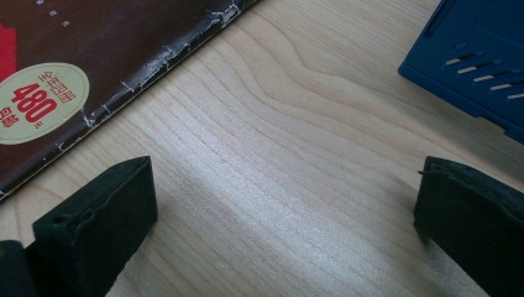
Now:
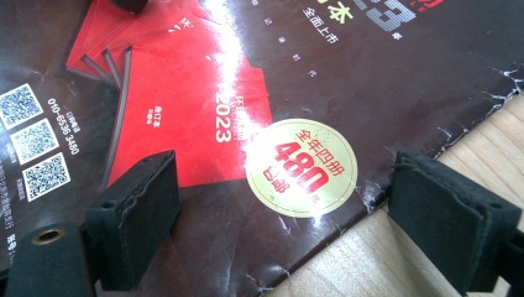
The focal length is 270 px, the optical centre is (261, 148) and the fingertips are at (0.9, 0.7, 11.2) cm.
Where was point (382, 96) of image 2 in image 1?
[124, 30]
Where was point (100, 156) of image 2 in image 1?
out of view
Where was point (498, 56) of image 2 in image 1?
out of view
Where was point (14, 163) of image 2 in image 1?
out of view
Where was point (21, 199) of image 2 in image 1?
out of view
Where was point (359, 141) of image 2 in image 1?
[95, 71]
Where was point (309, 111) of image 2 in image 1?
[55, 55]
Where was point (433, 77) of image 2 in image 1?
[173, 7]
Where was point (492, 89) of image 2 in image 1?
[212, 7]
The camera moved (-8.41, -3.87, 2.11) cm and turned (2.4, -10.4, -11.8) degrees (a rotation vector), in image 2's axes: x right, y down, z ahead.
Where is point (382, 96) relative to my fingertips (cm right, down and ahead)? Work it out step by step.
In image 1: (124, 30)
Lens distortion: small
With the camera's turn undone = (124, 30) rotated by (-2.4, 10.4, 11.8) degrees = (206, 31)
Shift in x = 206 − 382 = -176 px
Pixels from centre = 206 − 261 = -55 px
Depth = (focal length × move right − pixels from centre × move ahead) ÷ shift = (270 × (-8.41) − (-55) × 2.11) ÷ (-176) = (-2270.7 − (-116.05)) ÷ (-176) = -2154.65 ÷ (-176) = 12.2 cm
Right of the camera = (x − centre x) × depth ÷ focal length = (382 − 261) × 12.2 ÷ 270 = 5.5 cm
Down from the camera = (y − centre y) × depth ÷ focal length = (96 − 148) × 12.2 ÷ 270 = -2.3 cm
Offset = (right, down, depth) − fingertips = (5.5, -2.3, 12.2) − (0.9, 0.7, 11.2) = (4.6, -3.0, 1.0) cm
Between the fingers? no
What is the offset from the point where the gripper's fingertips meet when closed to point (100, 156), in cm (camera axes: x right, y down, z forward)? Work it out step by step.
In image 1: out of view, so can't triangulate
Depth ≈ 10.0 cm
Right of the camera = (x − centre x) × depth ÷ focal length = (100 − 261) × 10.0 ÷ 270 = -6.0 cm
Down from the camera = (y − centre y) × depth ÷ focal length = (156 − 148) × 10.0 ÷ 270 = 0.3 cm
Offset = (right, down, depth) − fingertips = (-6.0, 0.3, 10.0) − (0.9, 0.7, 11.2) = (-6.9, -0.4, -1.2) cm
Between the fingers? no
